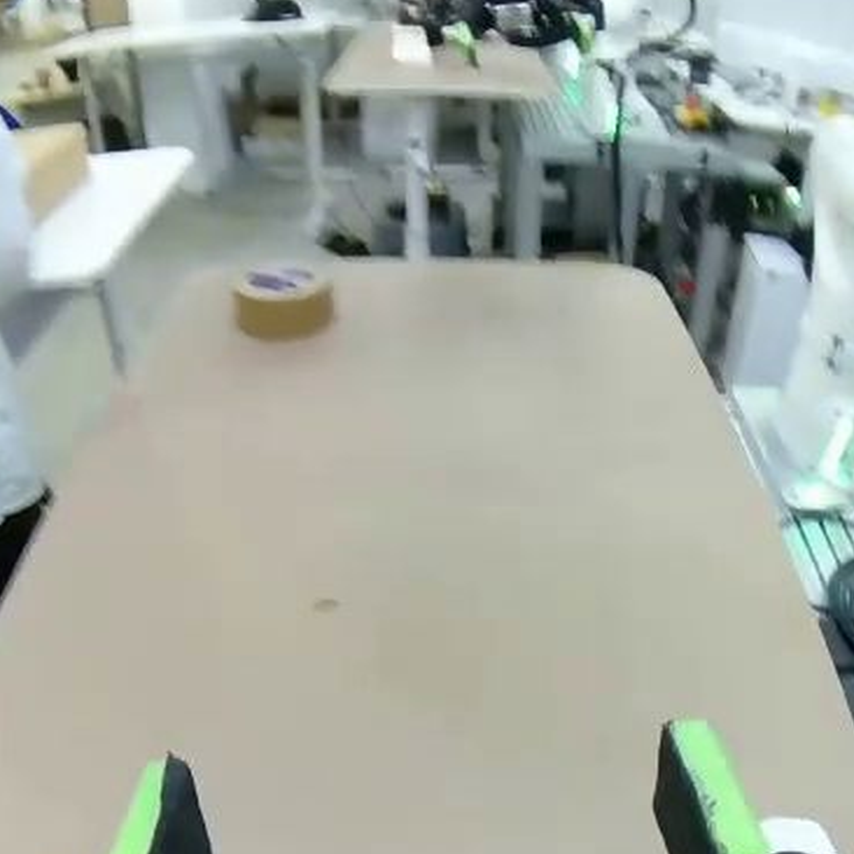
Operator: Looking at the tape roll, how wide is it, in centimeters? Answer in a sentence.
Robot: The real width of the tape roll is roughly 9.9 cm.
